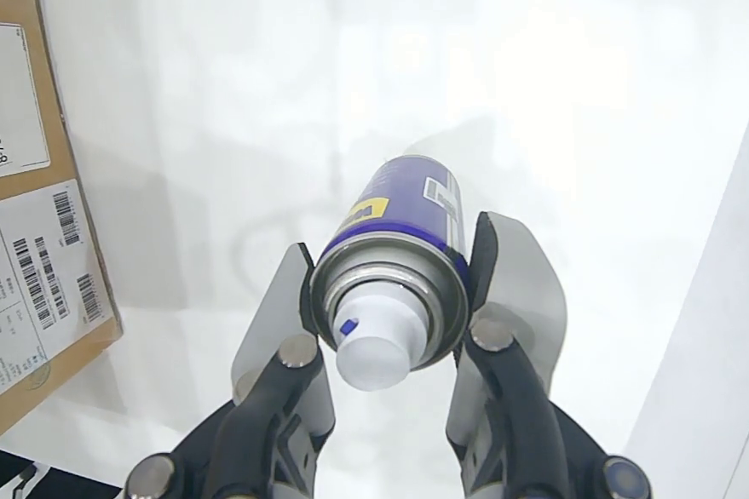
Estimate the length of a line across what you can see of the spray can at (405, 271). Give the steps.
Real size ≈ 3.9 cm
Edge pixels: (311, 279), (466, 266)
Size in the image = √((466 − 311)² + (279 − 266)²) = 156 px
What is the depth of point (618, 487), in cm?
6.7
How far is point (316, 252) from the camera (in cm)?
23.9
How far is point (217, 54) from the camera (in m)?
0.203
